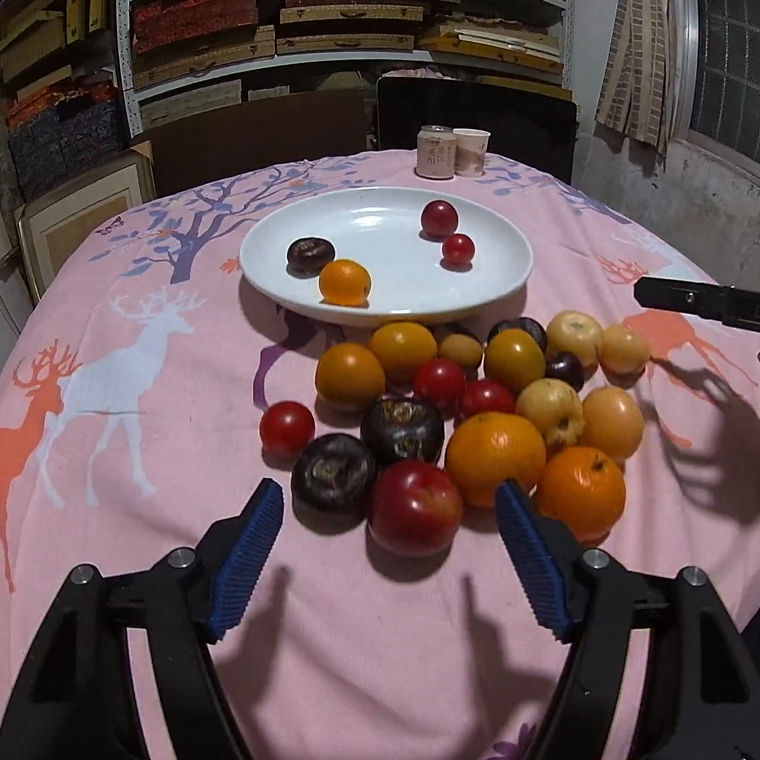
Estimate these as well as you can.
If this photo were rotated 90 degrees clockwise, would the paper cup be above or below the dark plum?
below
To place a cup beside the paper cup on the side away from the dark plum, should it go left or right of the paper cup in the image?
right
If the camera faces along -z, as in OpenGL, which would have the smaller z coordinate, the red apple or the paper cup?
the paper cup
Were the two exactly the same model, which would appear bigger in this gripper's view, the paper cup or the red apple?
the red apple
